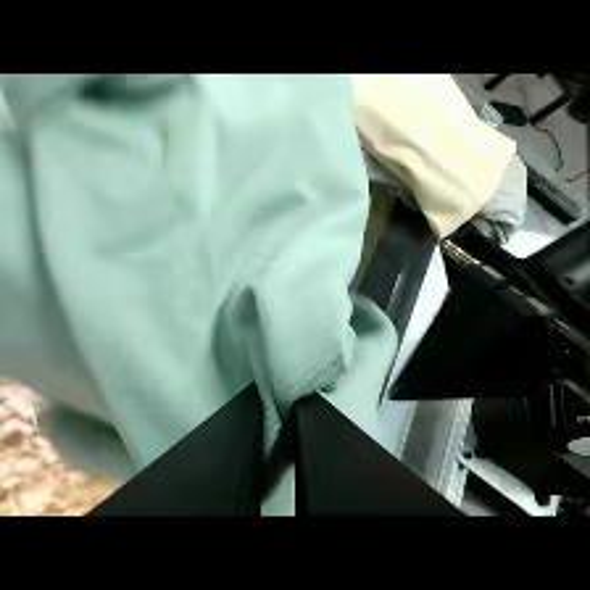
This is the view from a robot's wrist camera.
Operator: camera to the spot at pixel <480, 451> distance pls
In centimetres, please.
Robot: 66.7 cm
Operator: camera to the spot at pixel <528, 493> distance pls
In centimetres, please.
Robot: 68.3 cm
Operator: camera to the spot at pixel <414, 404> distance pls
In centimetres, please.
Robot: 67.2 cm
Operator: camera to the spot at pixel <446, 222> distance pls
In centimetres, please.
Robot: 77.1 cm
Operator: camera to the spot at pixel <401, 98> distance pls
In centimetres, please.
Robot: 76.5 cm
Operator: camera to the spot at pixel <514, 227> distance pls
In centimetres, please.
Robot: 82.2 cm
